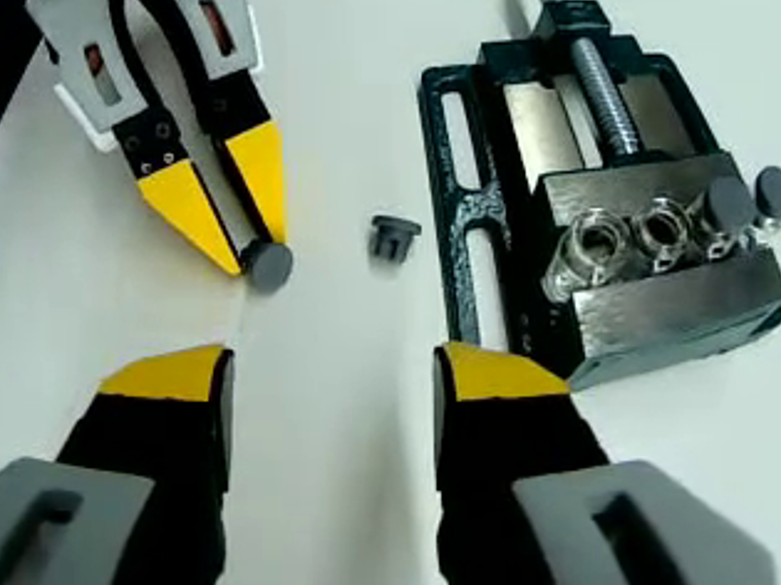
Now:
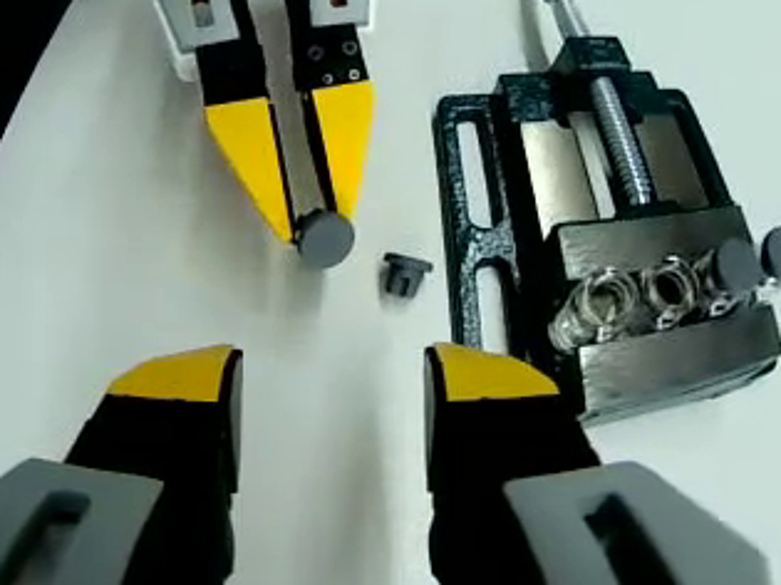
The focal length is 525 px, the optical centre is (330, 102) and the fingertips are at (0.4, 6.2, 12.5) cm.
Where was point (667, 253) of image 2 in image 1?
[656, 195]
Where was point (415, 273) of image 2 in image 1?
[404, 236]
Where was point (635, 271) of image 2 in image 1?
[627, 216]
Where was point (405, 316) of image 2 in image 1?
[396, 280]
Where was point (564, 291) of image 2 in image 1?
[553, 239]
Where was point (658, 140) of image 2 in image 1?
[643, 97]
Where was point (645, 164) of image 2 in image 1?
[631, 117]
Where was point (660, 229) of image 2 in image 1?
[648, 175]
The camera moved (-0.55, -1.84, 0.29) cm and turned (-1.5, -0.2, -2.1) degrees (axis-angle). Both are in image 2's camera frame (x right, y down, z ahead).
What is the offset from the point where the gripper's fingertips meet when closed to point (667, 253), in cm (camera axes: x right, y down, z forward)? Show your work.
In image 1: (656, 195)
Lens distortion: too large to triangulate
Estimated depth ≈ 14.2 cm
Right of the camera ≈ 11.1 cm
Down from the camera ≈ 5.0 cm
Offset = (right, down, depth) - fingertips = (11.1, 5.0, 14.2) - (0.4, 6.2, 12.5) = (10.7, -1.2, 1.7) cm
Would closing now pinch that exact spot? no
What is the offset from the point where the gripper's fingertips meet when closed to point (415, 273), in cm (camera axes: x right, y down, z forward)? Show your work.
In image 1: (404, 236)
Lens distortion: too large to triangulate
Estimated depth ≈ 18.2 cm
Right of the camera ≈ 3.1 cm
Down from the camera ≈ 6.2 cm
Offset = (right, down, depth) - fingertips = (3.1, 6.2, 18.2) - (0.4, 6.2, 12.5) = (2.7, 0.0, 5.7) cm
Would closing now pinch that exact spot? no
